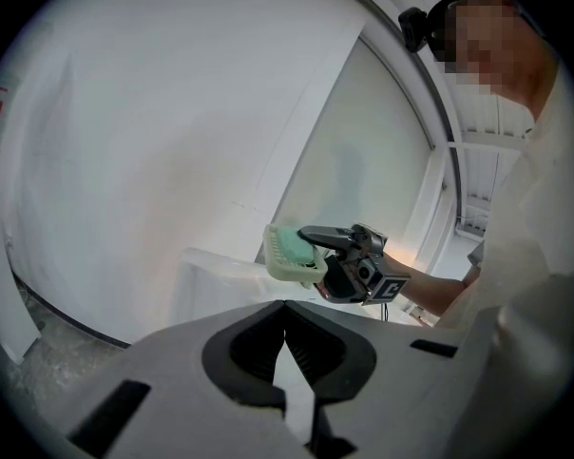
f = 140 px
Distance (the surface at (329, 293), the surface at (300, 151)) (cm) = 46.1
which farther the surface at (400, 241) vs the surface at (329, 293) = surface at (400, 241)
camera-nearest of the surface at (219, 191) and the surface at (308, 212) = surface at (219, 191)
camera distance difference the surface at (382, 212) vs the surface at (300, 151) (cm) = 53.4
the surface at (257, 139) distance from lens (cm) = 40.9
